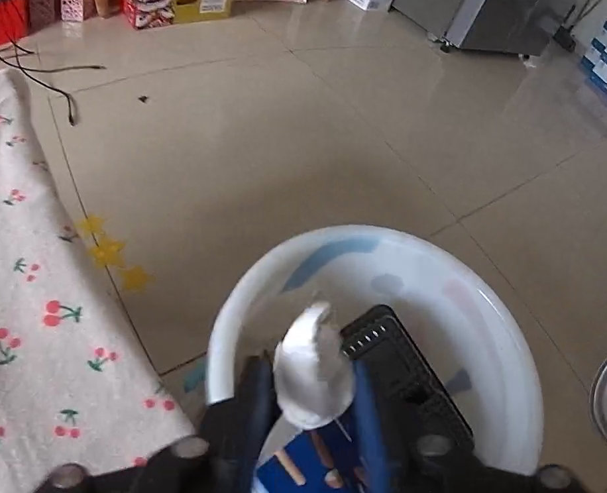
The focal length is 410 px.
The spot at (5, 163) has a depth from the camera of 183 mm.
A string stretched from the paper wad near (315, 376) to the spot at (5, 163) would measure 205 mm.
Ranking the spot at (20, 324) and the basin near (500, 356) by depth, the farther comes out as the basin near (500, 356).
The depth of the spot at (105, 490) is 63 mm.
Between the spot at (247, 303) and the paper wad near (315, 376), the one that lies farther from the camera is the spot at (247, 303).
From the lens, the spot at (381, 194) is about 717 mm away.
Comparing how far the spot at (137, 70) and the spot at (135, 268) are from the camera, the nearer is the spot at (135, 268).
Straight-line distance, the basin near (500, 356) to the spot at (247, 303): 161 mm.
